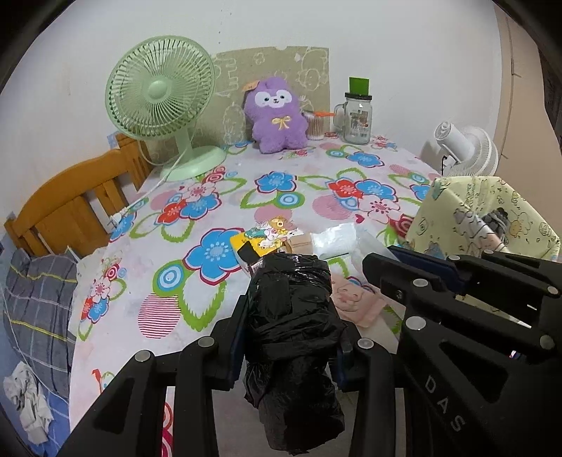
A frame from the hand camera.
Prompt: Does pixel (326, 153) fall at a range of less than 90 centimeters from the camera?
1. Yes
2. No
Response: 1.

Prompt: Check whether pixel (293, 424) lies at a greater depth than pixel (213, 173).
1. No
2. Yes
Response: 1.

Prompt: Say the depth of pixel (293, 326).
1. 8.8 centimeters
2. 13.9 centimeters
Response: 1.

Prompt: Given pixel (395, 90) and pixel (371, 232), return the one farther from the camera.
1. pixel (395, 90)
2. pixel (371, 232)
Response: 1.

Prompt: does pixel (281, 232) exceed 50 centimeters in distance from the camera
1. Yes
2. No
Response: 2.

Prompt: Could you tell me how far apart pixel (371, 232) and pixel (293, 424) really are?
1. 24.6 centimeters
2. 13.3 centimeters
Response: 1.

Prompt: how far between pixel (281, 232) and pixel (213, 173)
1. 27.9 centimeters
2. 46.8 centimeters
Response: 1.

